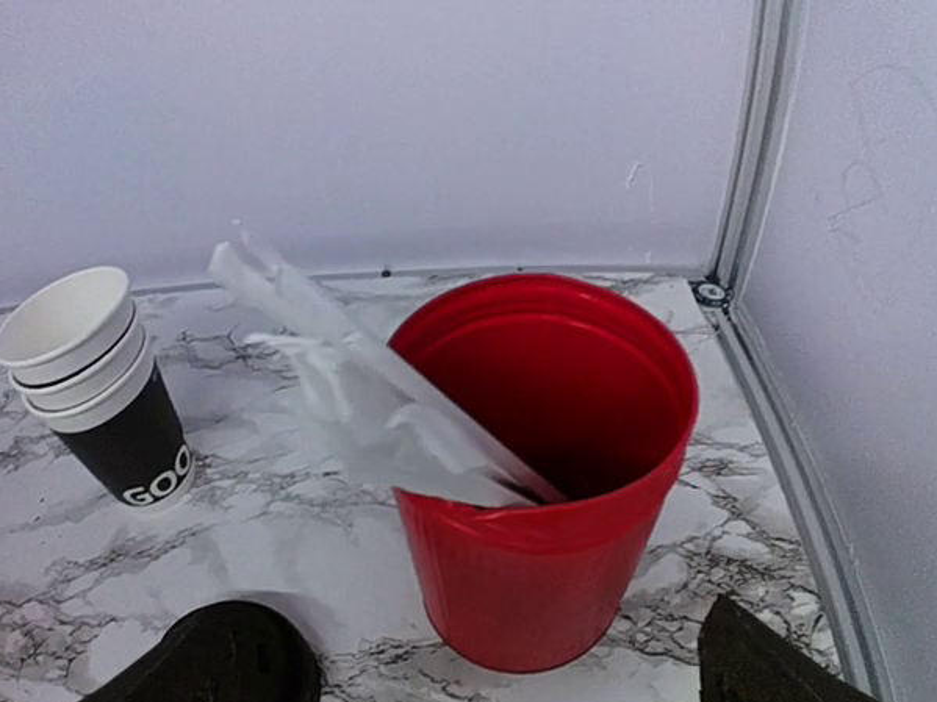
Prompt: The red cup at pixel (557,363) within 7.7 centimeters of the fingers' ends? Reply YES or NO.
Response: NO

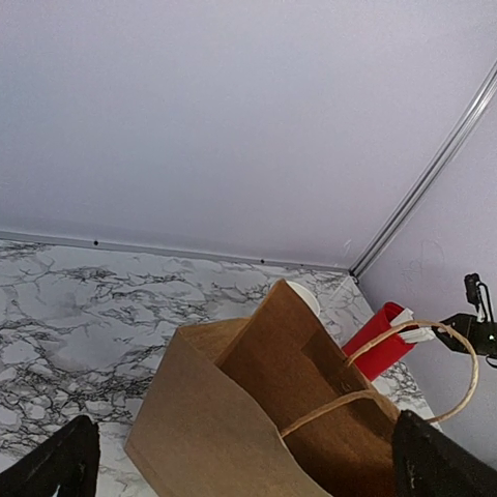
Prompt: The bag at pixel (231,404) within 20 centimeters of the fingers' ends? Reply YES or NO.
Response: YES

